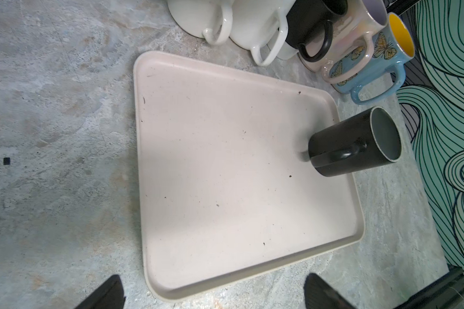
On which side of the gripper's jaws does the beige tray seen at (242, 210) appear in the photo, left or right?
Right
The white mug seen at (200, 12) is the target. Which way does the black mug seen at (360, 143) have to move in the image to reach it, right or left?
Left
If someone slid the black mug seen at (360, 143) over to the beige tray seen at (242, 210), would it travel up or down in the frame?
Down
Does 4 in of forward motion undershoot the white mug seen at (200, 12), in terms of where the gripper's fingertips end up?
Yes
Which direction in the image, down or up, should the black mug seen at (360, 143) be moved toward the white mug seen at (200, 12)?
Up
